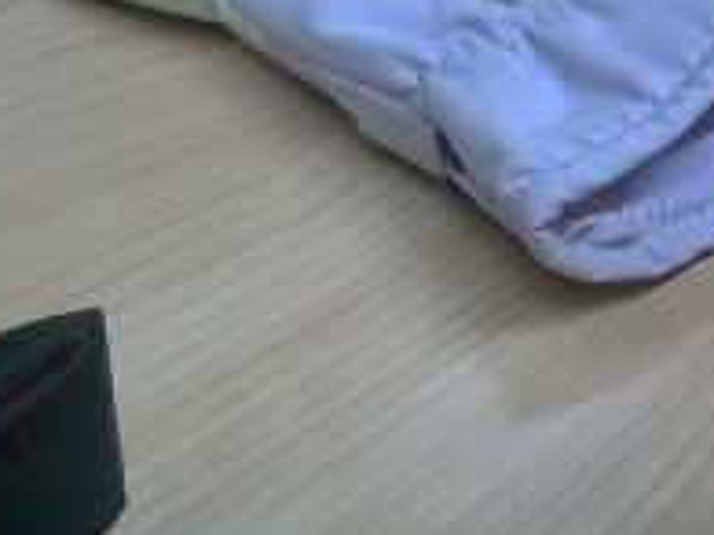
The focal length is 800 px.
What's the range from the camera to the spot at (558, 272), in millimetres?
About 167 millimetres
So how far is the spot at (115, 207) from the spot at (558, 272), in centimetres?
About 10.5 centimetres
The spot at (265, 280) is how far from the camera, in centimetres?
About 17.2 centimetres
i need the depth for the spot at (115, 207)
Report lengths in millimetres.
About 195 millimetres
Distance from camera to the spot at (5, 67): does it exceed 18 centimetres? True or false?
True
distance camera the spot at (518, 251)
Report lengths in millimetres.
About 173 millimetres
